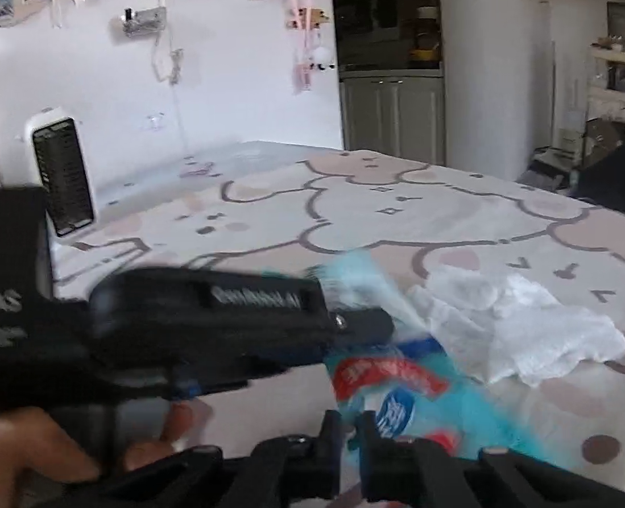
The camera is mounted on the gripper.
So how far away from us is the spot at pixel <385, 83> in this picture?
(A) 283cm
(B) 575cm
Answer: A
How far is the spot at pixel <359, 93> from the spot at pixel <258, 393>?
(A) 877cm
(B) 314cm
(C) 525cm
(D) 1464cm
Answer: B
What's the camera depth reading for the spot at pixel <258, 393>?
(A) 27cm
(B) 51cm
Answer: A
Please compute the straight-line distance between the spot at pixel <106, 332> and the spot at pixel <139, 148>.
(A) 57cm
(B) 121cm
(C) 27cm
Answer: B
